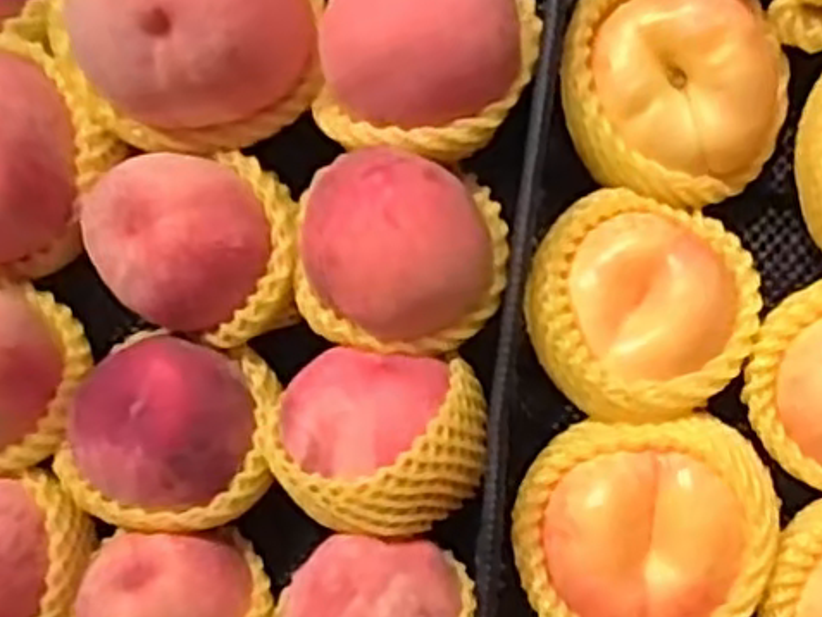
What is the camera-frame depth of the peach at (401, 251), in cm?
44.9
